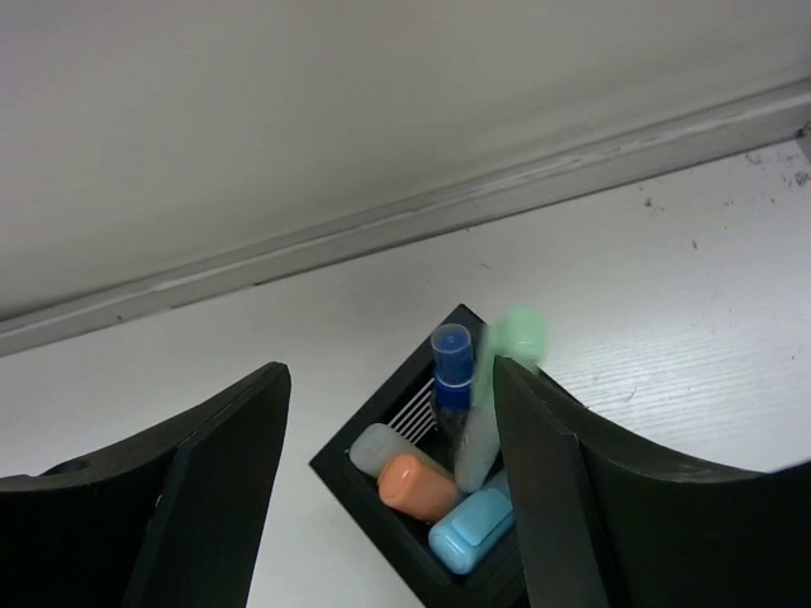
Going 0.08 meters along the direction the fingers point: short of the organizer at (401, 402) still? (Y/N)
N

